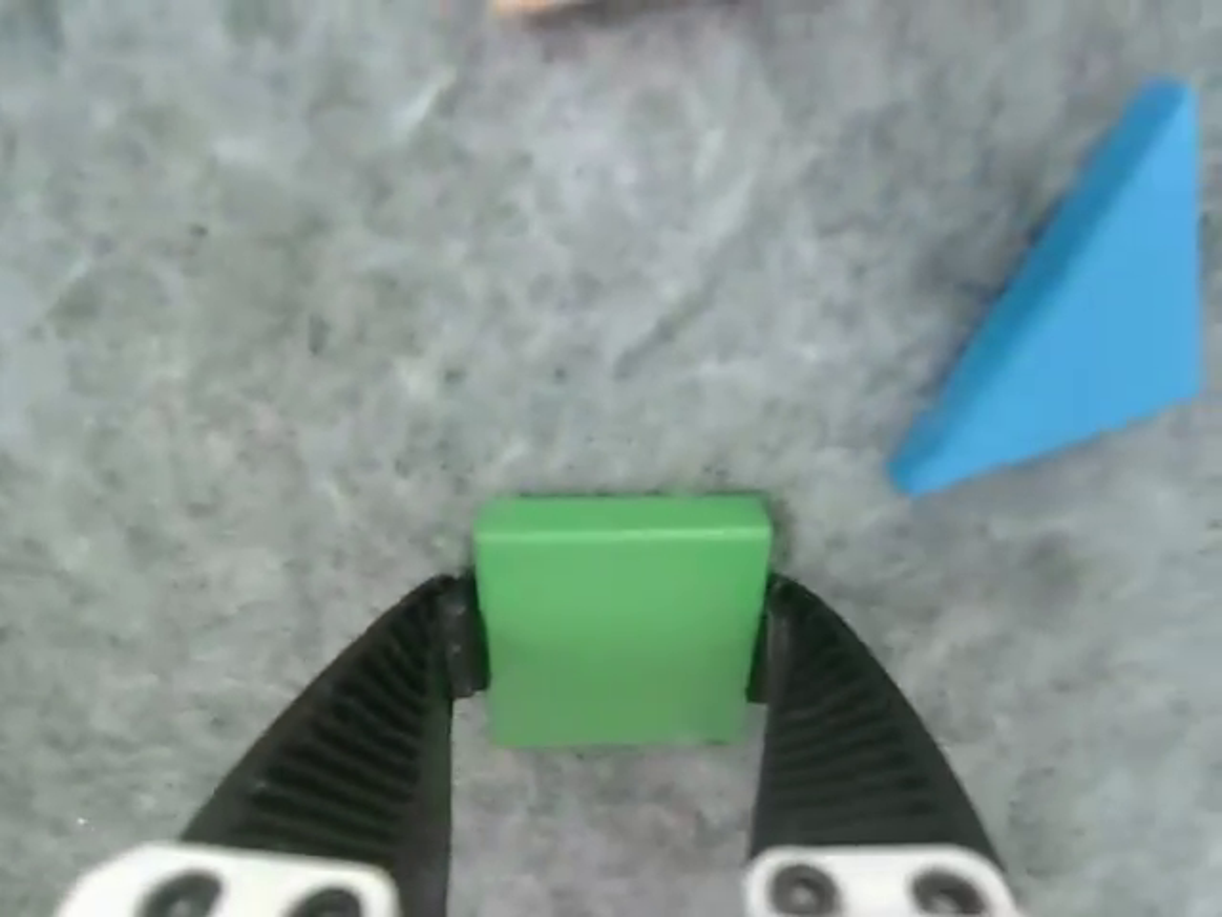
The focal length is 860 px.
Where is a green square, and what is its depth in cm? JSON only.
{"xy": [615, 623], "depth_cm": 10.7}
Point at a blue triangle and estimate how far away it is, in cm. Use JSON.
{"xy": [1077, 316], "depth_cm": 9.0}
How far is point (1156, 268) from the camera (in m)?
0.088
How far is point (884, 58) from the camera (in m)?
0.088
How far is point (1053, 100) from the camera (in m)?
0.090
